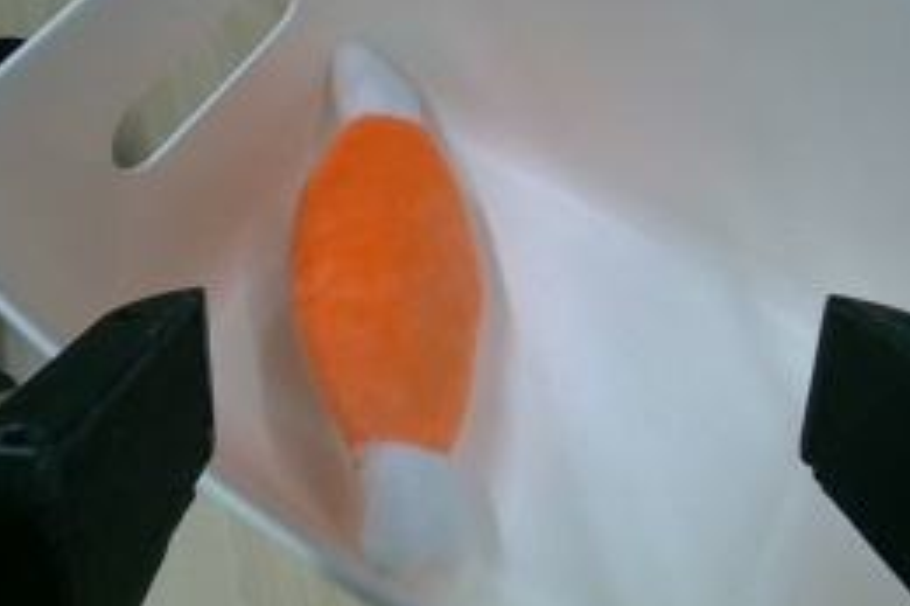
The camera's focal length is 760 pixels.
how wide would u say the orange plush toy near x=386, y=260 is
about 6.6 cm
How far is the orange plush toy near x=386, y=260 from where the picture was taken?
about 25.0 cm
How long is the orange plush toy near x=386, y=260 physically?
about 18.0 cm
